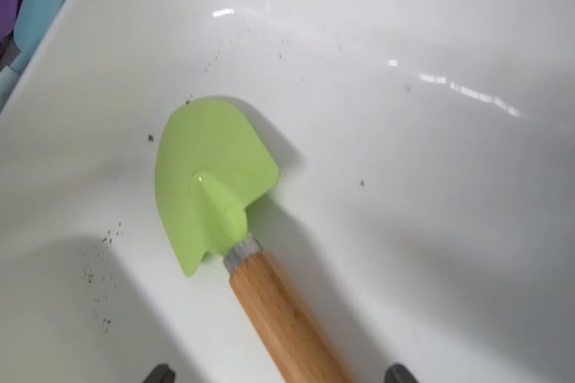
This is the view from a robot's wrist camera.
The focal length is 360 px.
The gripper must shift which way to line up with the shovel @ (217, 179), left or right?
The shovel @ (217, 179)? left.

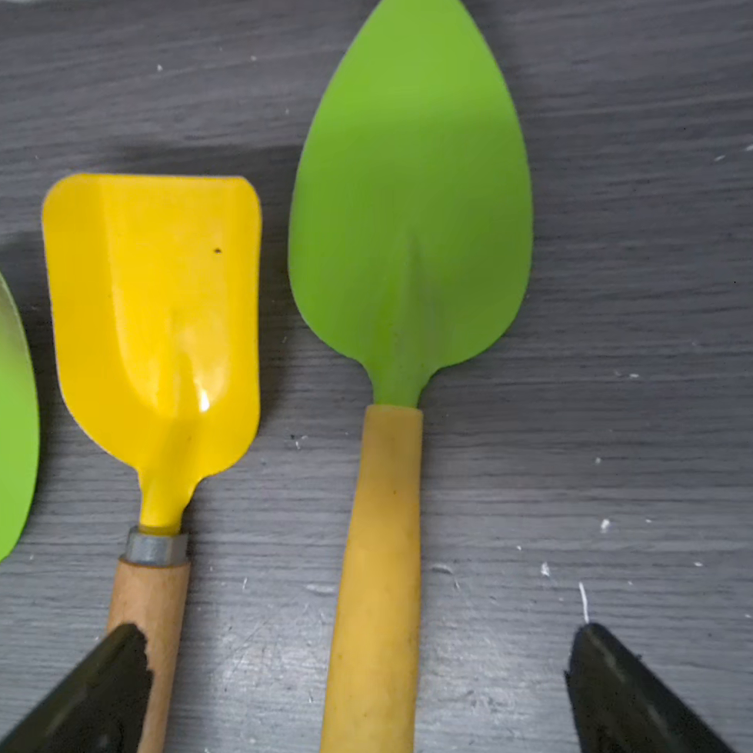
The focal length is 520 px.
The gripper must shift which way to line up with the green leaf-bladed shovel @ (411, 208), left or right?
The green leaf-bladed shovel @ (411, 208)? right.

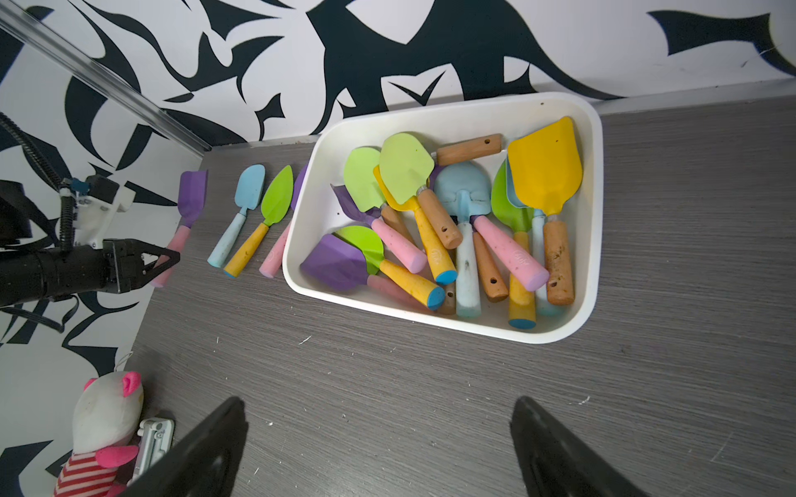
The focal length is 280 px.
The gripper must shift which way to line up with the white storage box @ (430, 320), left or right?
The white storage box @ (430, 320)? right.

